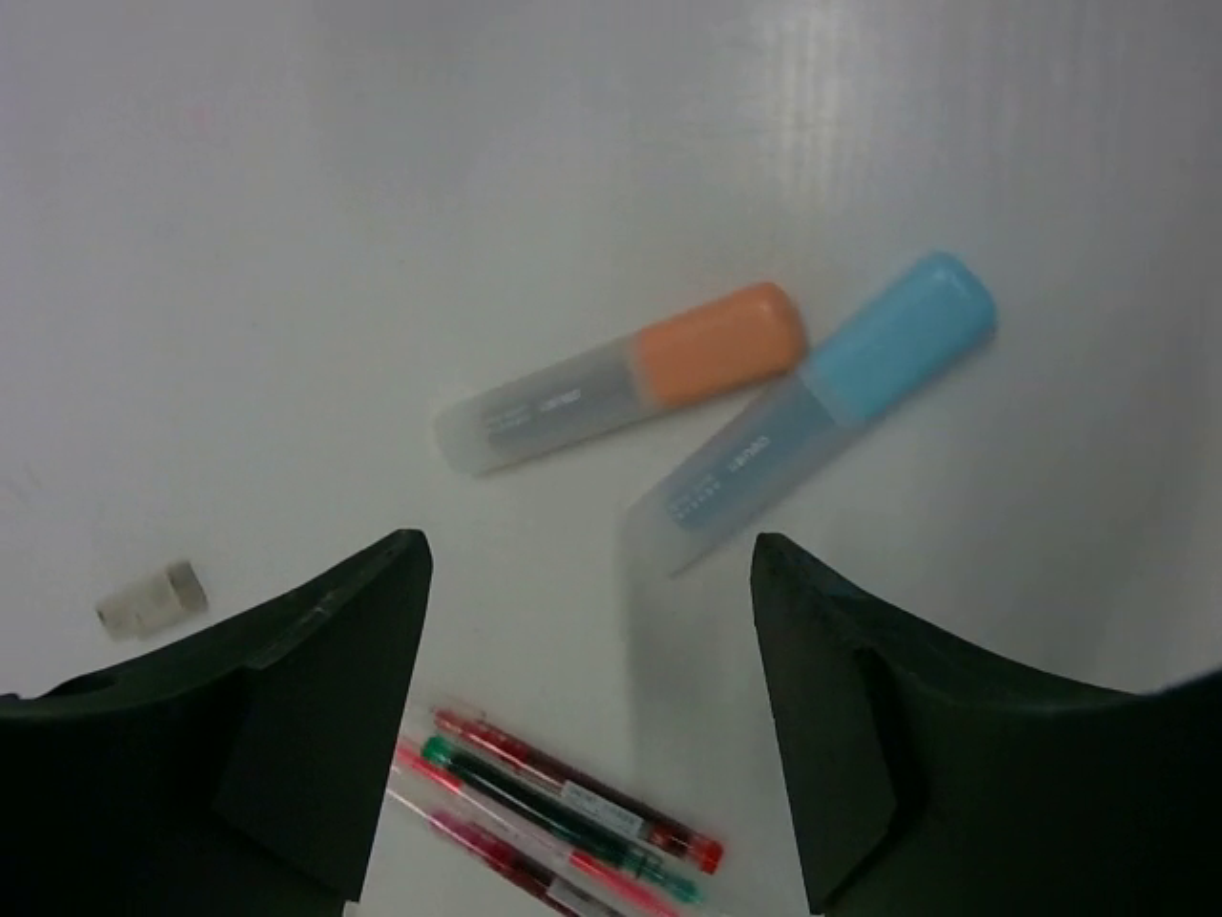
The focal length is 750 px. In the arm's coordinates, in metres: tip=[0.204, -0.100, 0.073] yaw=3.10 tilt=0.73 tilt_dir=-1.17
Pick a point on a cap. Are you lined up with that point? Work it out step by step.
Cap: at (936, 314)
Where the gripper would land, going straight down: (691, 467)
Error right in the picture ~ 0.063 m
Error up in the picture ~ 0.044 m
Picture right, in the arm's axes = (cos(yaw), sin(yaw)) = (cos(3.10), sin(3.10)) = (-0.999, 0.042)
Picture up, in the arm's axes = (-sin(yaw), cos(yaw)) = (-0.042, -0.999)
Move = error right * picture right + error up * picture up = 0.063 * (-0.999, 0.042) + 0.044 * (-0.042, -0.999) = (-0.065, -0.041) m
New position = tip + move = (0.204, -0.100) + (-0.065, -0.041) = (0.139, -0.141) m
Length of the move = sqrt((-0.065)**2 + (-0.041)**2) = 0.077 m
Lined up (within 0.02 m)? 0.077 >= 0.02, so no
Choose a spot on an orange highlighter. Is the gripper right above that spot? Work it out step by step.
Orange highlighter: at (739, 339)
Where the gripper would land, going straight down: (691, 467)
Error right in the picture ~ 0.016 m
Error up in the picture ~ 0.038 m
Picture right, in the arm's axes = (cos(yaw), sin(yaw)) = (cos(3.10), sin(3.10)) = (-0.999, 0.042)
Picture up, in the arm's axes = (-sin(yaw), cos(yaw)) = (-0.042, -0.999)
Move = error right * picture right + error up * picture up = 0.016 * (-0.999, 0.042) + 0.038 * (-0.042, -0.999) = (-0.018, -0.037) m
New position = tip + move = (0.204, -0.100) + (-0.018, -0.037) = (0.186, -0.137) m
Length of the move = sqrt((-0.018)**2 + (-0.037)**2) = 0.041 m
Lined up (within 0.02 m)? 0.041 >= 0.02, so no
